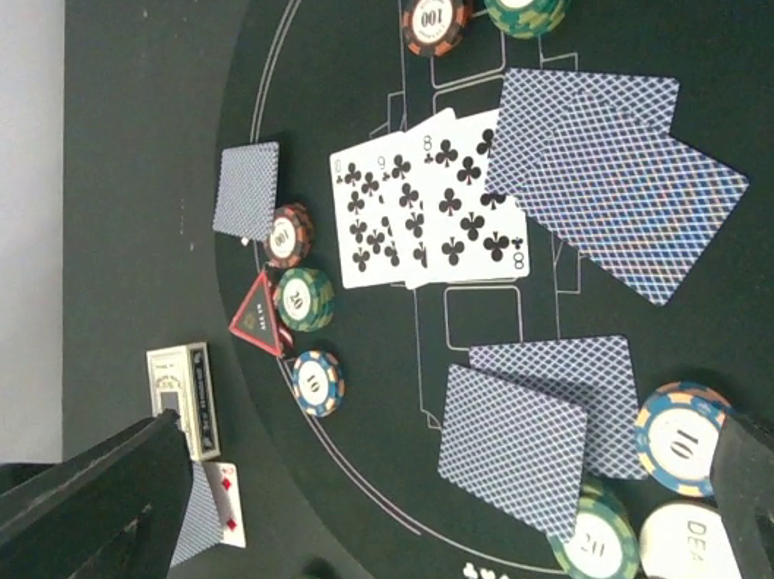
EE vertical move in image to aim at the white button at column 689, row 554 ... down
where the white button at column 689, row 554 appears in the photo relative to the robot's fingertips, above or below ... below
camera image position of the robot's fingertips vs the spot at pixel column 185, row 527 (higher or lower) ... higher
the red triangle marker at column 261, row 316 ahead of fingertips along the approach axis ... 26.0 cm
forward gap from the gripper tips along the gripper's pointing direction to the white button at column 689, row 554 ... 8.4 cm
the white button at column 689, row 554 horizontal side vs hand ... right
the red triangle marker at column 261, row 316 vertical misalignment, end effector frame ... down by 14.3 cm
